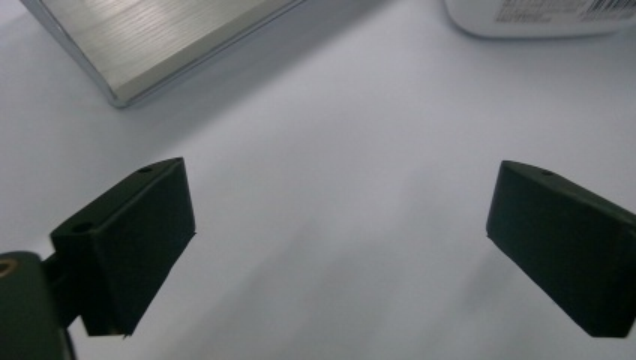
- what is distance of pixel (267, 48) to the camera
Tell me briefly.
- Somewhere near 195 mm.
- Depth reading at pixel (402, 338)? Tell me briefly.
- Its depth is about 112 mm.
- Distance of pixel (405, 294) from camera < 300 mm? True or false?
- True.
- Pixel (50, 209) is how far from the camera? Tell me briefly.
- It's about 156 mm away.
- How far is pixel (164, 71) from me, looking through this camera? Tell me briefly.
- I'd say 181 mm.
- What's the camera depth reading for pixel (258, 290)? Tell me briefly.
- Roughly 126 mm from the viewpoint.
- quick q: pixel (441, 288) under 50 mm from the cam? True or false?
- False.
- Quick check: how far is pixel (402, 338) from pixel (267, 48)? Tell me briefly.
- Just about 168 mm.
